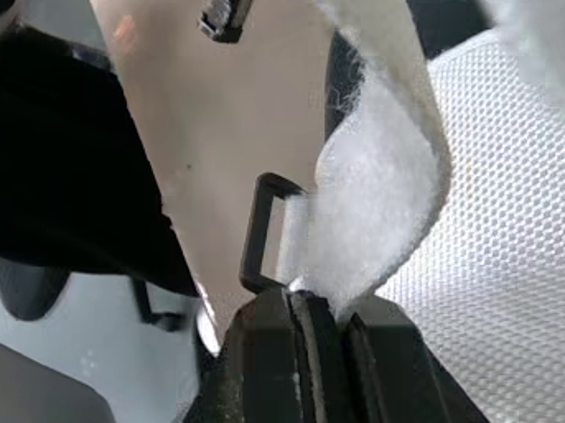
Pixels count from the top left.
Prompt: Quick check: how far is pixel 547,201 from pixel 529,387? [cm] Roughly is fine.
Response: 4 cm.

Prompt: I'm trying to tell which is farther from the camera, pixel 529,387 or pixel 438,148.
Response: Pixel 529,387.

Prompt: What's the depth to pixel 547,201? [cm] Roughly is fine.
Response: 13 cm.

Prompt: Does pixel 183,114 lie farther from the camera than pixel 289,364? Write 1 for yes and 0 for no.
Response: 1

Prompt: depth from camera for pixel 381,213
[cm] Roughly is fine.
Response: 8 cm.

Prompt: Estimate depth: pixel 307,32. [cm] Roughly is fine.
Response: 23 cm.

